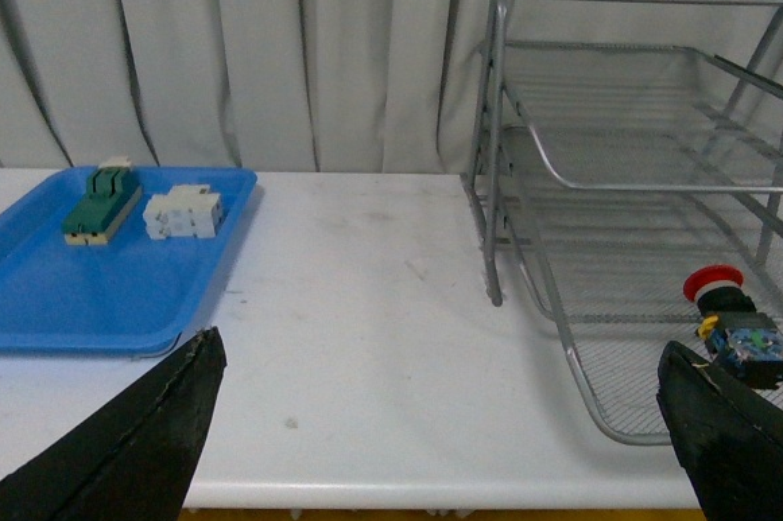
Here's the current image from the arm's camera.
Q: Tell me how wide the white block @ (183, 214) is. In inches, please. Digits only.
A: 3.2
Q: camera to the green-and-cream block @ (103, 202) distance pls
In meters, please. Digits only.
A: 0.607
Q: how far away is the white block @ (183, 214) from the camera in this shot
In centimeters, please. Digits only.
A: 57.8
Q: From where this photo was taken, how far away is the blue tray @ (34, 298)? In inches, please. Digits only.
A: 20.1
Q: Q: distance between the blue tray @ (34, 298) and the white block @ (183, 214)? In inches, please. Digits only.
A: 6.3
